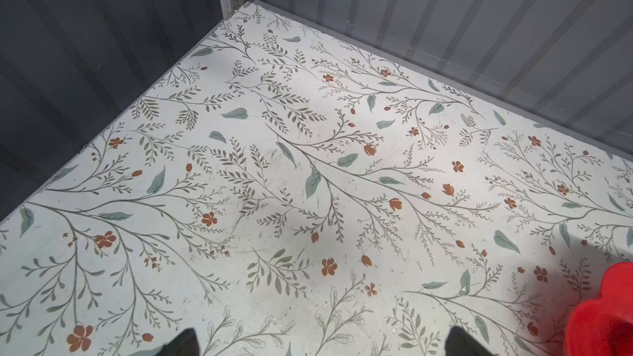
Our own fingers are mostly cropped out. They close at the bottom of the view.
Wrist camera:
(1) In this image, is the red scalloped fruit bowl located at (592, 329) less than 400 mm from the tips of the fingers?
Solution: yep
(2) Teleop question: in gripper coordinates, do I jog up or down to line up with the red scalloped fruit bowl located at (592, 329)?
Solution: down
